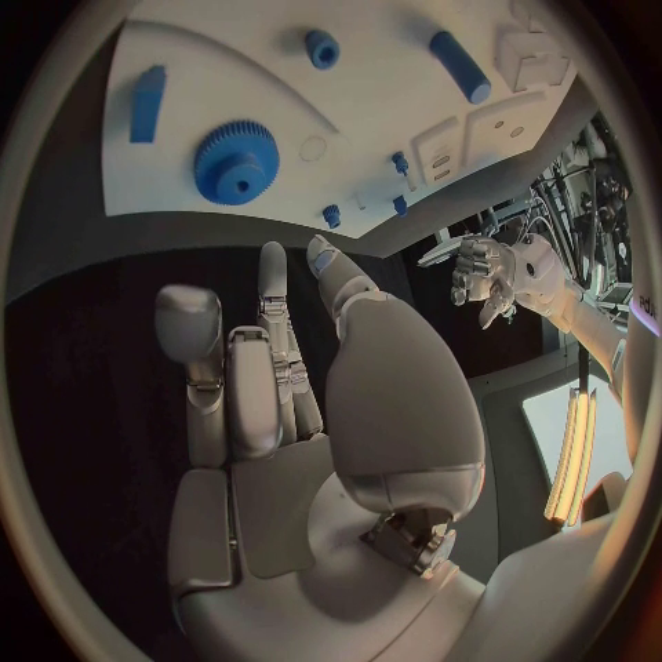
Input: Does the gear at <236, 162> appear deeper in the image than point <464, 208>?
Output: No.
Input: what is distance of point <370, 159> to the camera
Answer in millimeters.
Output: 155 millimeters.
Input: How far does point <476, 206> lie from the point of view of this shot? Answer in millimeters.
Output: 388 millimeters.
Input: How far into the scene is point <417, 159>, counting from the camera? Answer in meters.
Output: 0.166 meters.
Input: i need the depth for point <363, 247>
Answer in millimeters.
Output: 479 millimeters.
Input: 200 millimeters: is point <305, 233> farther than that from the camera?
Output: Yes.
